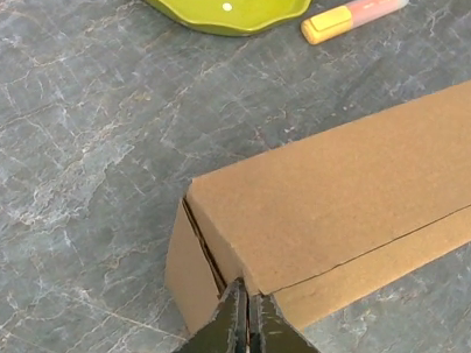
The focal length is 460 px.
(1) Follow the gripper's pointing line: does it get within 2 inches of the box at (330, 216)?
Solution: yep
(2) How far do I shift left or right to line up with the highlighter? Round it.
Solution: Looks like 3 inches to the right.
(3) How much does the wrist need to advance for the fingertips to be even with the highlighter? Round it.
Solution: 13 inches or so.
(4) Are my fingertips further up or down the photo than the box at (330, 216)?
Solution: In the photo, the fingertips appear further down.
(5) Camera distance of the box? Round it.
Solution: It's roughly 7 inches from the lens.
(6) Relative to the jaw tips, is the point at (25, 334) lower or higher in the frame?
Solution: The point at (25, 334) is lower in the frame.
